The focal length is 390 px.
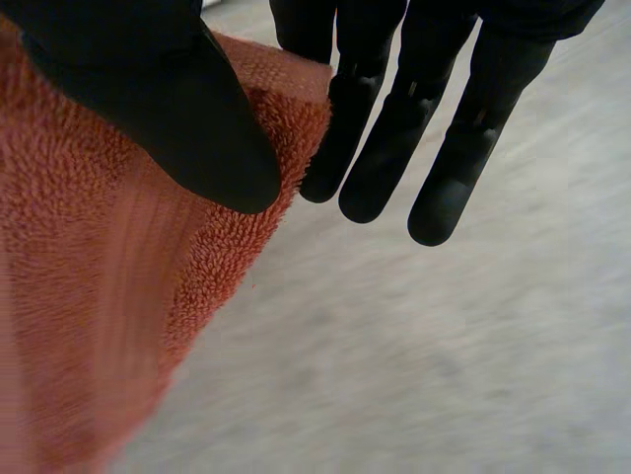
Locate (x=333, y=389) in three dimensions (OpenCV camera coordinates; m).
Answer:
(0.029, 0.208, 0.518)

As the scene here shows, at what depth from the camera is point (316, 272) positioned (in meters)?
0.59

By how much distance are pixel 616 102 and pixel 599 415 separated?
0.56 metres

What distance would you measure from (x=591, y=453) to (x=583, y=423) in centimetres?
3.4

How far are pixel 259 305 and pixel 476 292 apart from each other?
319 millimetres

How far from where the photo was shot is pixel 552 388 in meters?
0.51

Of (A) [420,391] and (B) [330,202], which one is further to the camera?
(B) [330,202]

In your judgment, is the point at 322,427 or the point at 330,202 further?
the point at 330,202

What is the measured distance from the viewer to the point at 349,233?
24.34 inches

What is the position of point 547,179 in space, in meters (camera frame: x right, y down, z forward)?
(0.396, -0.092, 0.649)

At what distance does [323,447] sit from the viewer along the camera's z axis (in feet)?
1.60

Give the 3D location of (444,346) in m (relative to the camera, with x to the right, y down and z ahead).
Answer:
(0.183, 0.156, 0.538)

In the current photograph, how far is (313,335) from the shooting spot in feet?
1.81

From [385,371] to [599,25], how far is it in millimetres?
835

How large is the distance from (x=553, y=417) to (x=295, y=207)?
18.18 inches

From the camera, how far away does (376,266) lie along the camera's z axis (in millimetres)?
592

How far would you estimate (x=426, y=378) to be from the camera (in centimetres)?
52.0

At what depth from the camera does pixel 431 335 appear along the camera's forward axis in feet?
1.79

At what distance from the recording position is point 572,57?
76.1 cm

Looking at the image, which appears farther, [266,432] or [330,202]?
[330,202]
